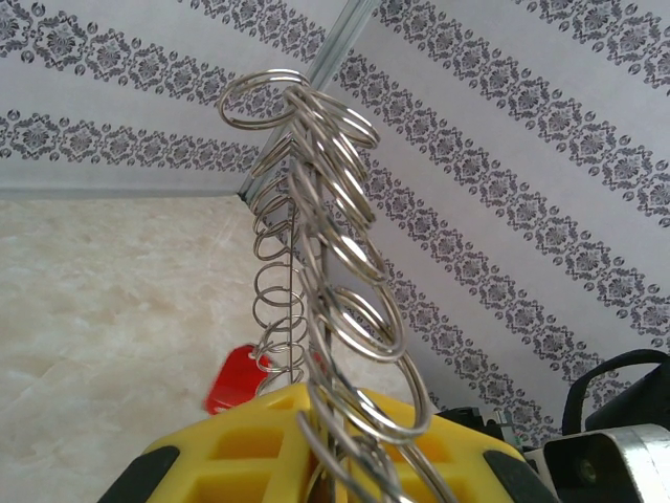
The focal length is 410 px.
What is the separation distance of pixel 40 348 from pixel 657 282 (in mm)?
795

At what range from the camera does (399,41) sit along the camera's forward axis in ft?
2.465

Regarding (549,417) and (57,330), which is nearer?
(57,330)

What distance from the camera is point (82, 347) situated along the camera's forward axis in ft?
1.432

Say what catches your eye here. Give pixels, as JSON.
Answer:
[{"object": "keyring", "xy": [239, 378]}]

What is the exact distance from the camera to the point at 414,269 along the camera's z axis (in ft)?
2.603

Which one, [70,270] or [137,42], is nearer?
[70,270]

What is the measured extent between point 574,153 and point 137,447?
0.701 metres

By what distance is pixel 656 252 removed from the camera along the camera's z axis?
59.1cm

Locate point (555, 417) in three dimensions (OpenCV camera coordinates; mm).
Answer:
(385, 275, 691)

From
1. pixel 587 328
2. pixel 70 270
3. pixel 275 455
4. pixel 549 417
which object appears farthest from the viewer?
pixel 549 417

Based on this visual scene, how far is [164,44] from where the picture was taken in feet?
1.901

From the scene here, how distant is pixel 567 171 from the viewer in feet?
2.092

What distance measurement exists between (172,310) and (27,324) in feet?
0.533

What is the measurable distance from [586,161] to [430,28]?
347 mm

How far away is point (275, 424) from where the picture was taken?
0.236ft

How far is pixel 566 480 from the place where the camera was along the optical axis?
15.6 cm

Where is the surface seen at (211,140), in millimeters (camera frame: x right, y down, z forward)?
(-220, -216, 780)
